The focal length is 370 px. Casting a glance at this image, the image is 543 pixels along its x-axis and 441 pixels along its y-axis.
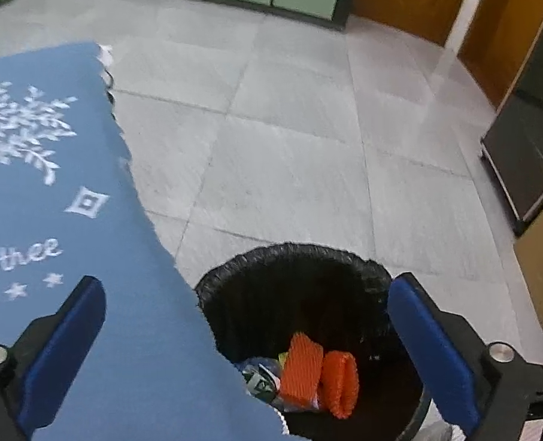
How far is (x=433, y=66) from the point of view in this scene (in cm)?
198.0

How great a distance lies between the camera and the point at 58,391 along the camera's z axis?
7.3 cm

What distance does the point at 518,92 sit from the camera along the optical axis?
43.99 inches

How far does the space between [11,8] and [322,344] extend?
2304 millimetres

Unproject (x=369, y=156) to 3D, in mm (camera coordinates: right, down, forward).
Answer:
(333, -211, 1204)

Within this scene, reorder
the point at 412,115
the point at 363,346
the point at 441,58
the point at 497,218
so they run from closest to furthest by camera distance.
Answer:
the point at 363,346, the point at 497,218, the point at 412,115, the point at 441,58

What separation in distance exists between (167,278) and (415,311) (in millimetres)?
169

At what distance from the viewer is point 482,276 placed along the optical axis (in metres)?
0.96

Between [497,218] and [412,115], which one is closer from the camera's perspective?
[497,218]

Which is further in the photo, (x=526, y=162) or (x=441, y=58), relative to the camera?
(x=441, y=58)

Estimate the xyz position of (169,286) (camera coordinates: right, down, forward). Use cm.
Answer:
(-6.3, 4.3, 22.2)

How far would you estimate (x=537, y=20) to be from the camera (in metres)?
1.60

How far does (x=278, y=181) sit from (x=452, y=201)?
24.35 inches

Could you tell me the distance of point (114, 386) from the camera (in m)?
0.17

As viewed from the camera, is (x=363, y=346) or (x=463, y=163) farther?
(x=463, y=163)

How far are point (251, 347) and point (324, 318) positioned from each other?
13.0 cm

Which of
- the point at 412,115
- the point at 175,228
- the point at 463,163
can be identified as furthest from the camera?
the point at 412,115

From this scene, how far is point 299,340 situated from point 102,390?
0.46 m

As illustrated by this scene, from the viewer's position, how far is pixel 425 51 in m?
2.16

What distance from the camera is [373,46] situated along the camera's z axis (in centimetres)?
193.4

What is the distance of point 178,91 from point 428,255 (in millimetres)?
989

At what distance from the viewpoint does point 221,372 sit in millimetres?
206

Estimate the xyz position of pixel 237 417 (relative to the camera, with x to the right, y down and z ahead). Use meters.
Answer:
(-0.017, 0.113, 0.186)
